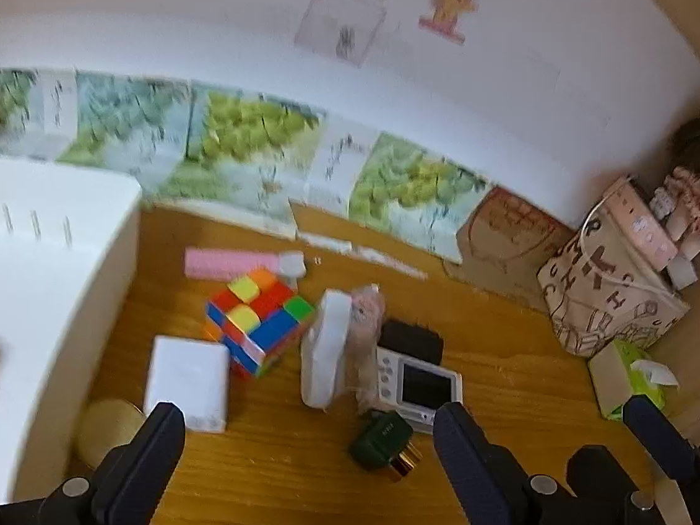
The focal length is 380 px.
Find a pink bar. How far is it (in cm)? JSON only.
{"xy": [224, 262], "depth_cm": 32.0}
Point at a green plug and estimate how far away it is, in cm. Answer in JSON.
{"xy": [382, 442], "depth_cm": 24.6}
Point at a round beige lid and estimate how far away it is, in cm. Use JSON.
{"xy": [106, 429], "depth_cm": 21.4}
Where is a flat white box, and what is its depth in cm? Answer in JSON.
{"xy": [188, 383], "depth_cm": 23.8}
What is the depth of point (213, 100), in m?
0.367
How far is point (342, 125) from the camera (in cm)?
38.4
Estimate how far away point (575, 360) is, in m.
0.432
